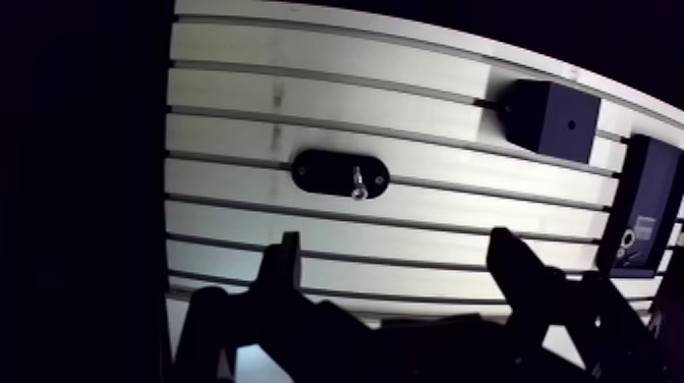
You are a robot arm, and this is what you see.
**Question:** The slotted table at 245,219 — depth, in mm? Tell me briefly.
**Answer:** The estimated depth of the slotted table at 245,219 from the camera is 436 millimeters.

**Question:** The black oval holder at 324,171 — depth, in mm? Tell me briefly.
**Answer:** The estimated depth of the black oval holder at 324,171 from the camera is 408 millimeters.

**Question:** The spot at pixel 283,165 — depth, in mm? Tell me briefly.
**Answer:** The estimated depth of the spot at pixel 283,165 from the camera is 423 millimeters.

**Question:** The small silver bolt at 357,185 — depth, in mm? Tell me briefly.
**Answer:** The estimated depth of the small silver bolt at 357,185 from the camera is 377 millimeters.

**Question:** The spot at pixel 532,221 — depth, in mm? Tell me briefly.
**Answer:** The estimated depth of the spot at pixel 532,221 from the camera is 448 millimeters.

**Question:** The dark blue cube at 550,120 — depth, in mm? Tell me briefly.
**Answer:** The estimated depth of the dark blue cube at 550,120 from the camera is 338 millimeters.

